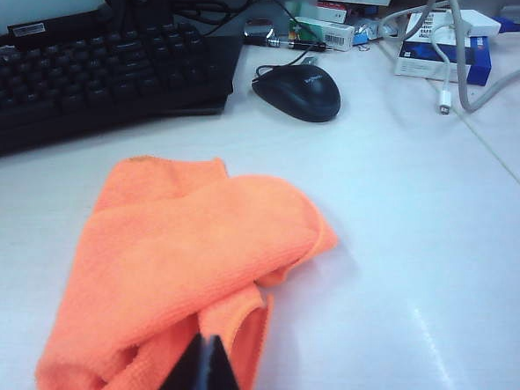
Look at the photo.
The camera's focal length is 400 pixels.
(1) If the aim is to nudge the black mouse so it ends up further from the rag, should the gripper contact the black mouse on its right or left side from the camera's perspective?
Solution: Left
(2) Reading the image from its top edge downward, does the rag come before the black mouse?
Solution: No
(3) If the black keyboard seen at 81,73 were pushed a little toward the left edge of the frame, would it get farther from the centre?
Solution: Yes
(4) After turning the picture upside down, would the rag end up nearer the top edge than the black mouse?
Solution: Yes
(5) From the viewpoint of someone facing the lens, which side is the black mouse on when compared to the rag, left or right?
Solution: Left
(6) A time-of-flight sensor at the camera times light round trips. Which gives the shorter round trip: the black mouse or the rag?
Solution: The rag
